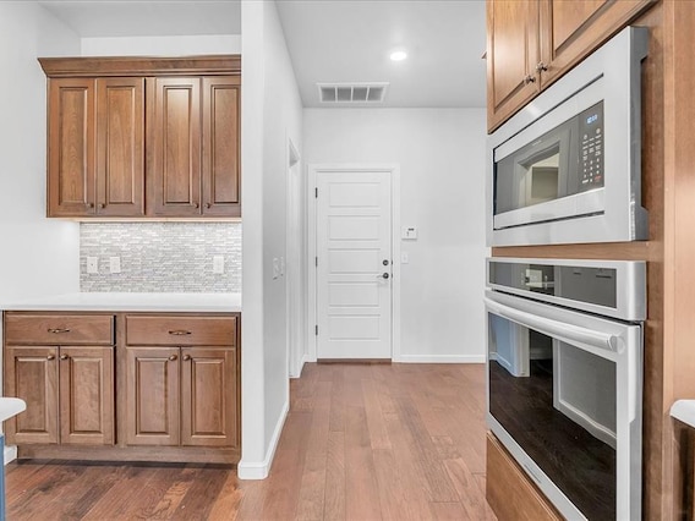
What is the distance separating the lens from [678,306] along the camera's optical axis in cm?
86

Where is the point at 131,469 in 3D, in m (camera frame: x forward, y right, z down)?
(2.24, -1.17, 1.13)

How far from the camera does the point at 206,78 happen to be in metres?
2.46

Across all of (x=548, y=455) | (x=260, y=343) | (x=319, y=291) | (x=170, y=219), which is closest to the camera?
(x=548, y=455)

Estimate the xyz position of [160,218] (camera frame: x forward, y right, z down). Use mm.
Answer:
(2536, -1145, -258)

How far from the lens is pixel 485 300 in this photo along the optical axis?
1696 mm

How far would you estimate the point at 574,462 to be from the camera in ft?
3.75

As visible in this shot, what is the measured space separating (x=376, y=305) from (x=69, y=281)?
273cm

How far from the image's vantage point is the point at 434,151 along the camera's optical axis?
437 centimetres

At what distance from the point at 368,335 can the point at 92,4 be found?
351 centimetres

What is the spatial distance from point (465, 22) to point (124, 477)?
11.3 feet

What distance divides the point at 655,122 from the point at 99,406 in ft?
8.65

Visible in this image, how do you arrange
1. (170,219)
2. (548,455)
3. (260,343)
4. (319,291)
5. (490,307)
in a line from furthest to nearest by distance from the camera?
(319,291), (170,219), (260,343), (490,307), (548,455)

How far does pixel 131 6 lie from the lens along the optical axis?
256cm

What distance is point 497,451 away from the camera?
1.67m

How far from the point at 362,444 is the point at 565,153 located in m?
2.04

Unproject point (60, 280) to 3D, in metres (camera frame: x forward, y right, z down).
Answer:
(2.67, -1.86, 0.13)

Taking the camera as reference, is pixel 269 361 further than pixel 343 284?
No

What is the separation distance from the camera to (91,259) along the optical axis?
284 cm

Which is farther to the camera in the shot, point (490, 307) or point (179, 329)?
point (179, 329)

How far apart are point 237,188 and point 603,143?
1961mm

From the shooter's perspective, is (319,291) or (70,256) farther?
(319,291)

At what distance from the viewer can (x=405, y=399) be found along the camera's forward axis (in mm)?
3328
